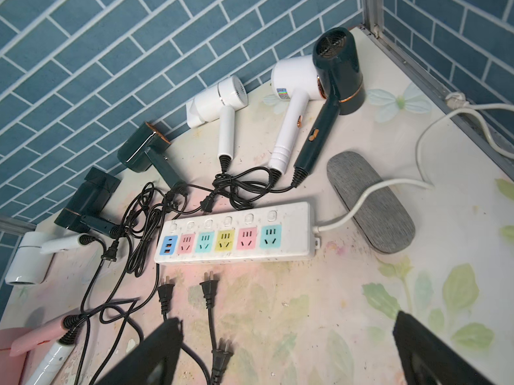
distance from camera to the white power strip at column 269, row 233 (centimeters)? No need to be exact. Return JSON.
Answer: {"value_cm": 33}
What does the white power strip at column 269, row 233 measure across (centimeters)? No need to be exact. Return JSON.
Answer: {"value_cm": 8}
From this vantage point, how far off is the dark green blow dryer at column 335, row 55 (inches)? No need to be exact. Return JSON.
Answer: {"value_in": 13}
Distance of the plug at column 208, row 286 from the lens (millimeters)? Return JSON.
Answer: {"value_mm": 358}
